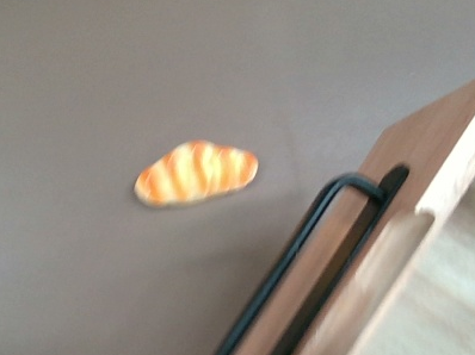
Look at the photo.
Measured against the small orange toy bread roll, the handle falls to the right in the image.
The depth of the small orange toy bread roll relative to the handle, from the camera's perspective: farther.
